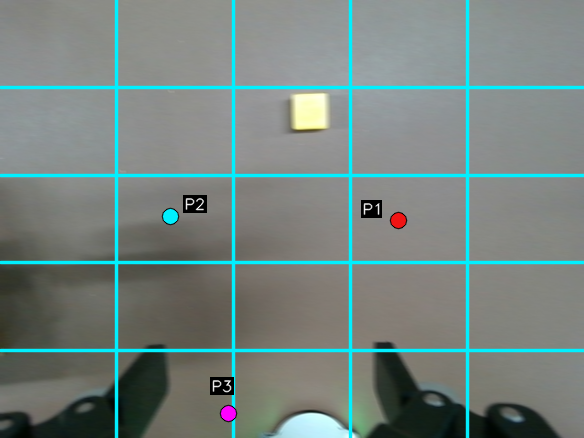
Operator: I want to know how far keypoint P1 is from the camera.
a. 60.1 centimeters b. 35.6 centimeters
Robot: a.
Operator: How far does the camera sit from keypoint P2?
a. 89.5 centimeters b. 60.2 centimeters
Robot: b.
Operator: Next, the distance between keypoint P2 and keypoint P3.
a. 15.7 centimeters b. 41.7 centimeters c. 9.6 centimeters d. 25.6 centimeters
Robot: b.
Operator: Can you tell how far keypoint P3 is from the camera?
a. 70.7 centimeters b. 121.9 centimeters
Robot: a.
